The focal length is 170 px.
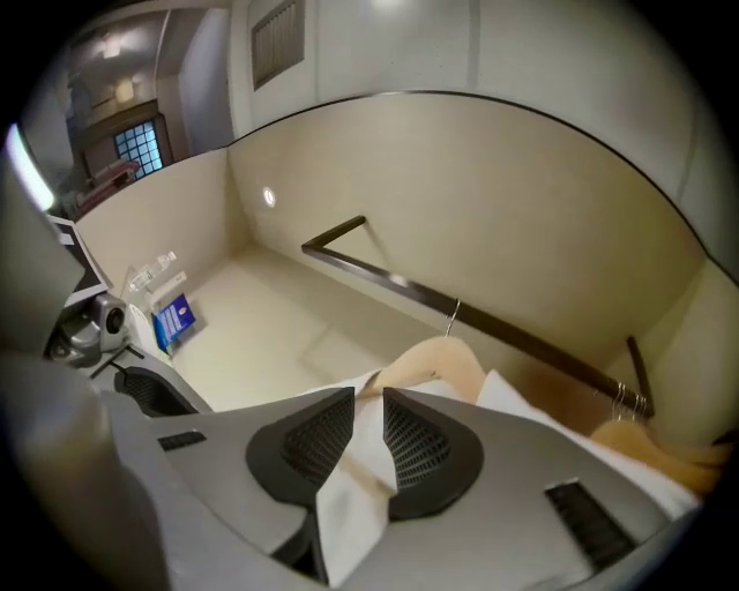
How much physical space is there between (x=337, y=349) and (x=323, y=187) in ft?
1.530

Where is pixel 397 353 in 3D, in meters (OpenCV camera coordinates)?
(0.072, 0.156, 0.465)

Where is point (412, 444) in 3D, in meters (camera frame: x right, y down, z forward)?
(0.021, 0.075, 0.071)

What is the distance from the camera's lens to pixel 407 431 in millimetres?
77

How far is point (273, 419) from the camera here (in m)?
0.060

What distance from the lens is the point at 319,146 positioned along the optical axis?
14.50 inches

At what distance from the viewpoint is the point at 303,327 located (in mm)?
517

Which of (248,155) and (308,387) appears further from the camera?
(248,155)

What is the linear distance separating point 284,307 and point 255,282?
0.774 feet

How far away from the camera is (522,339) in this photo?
0.181m

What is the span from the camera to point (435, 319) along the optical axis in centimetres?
50.8

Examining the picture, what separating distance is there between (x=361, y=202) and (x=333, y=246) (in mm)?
208

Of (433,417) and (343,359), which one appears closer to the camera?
(433,417)

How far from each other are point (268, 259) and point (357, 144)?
0.687m

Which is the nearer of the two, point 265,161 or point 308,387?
point 308,387

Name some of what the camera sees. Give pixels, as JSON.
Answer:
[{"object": "hanger", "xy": [445, 361]}]

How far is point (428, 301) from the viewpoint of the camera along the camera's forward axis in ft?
0.756

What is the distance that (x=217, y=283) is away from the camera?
65.7 cm
